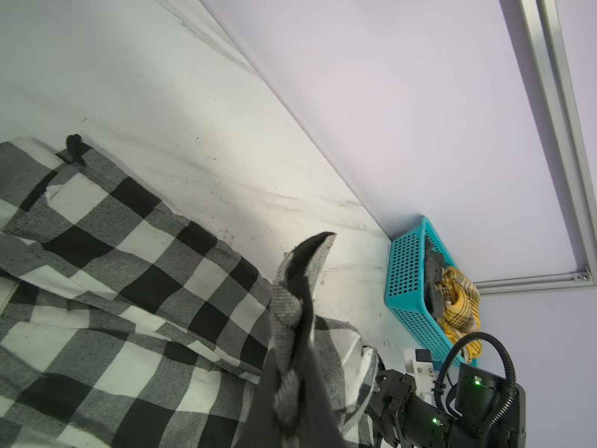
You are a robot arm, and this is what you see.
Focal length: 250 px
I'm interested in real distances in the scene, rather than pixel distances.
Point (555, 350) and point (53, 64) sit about 108.0 cm from each other.
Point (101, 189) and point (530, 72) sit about 61.6 cm from each other.
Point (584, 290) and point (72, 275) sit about 106.0 cm from each other.
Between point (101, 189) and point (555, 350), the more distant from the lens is point (555, 350).
